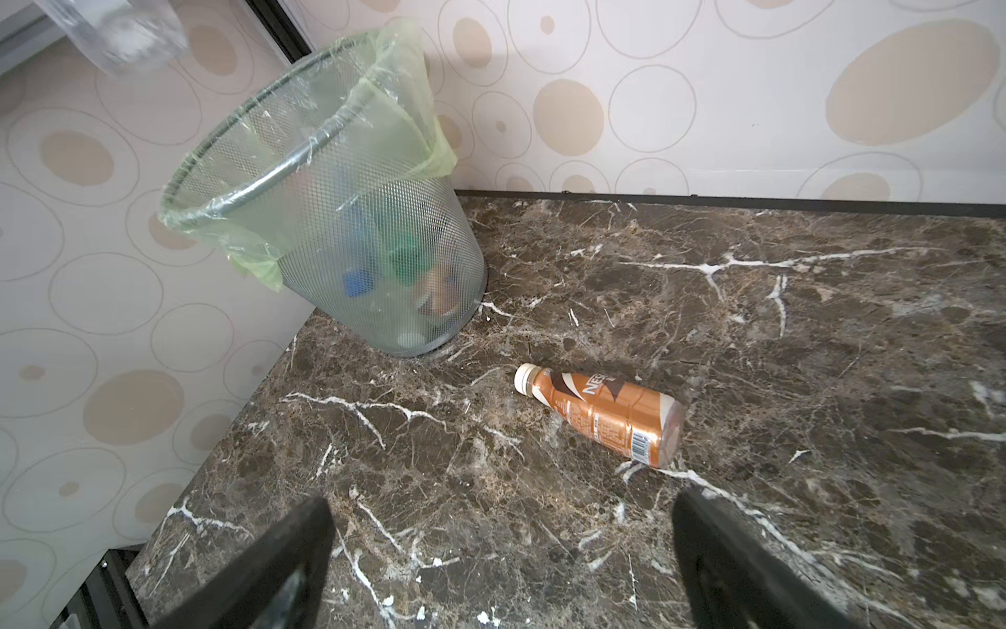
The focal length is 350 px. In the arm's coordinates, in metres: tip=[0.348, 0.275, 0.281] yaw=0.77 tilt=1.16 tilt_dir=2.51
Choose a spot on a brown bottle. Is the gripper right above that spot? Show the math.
Brown bottle: pixel (630, 418)
Spot straight below the gripper: (616, 573)
Error right in the image ≈ 0.039 m
Error up in the image ≈ 0.095 m
Image right, in the arm's axes = (cos(yaw), sin(yaw)) = (cos(0.77), sin(0.77)) = (0.718, 0.696)
Image up, in the arm's axes = (-sin(yaw), cos(yaw)) = (-0.696, 0.718)
Move = error right × image right + error up × image up = 0.039 × (0.718, 0.696) + 0.095 × (-0.696, 0.718) = (-0.038, 0.095) m
New position = tip + move = (0.348, 0.275) + (-0.038, 0.095) = (0.310, 0.370) m
Length of the move = √((-0.038)² + 0.095²) = 0.102 m
Lined up (within 0.02 m)? 0.102 ≥ 0.02, so no
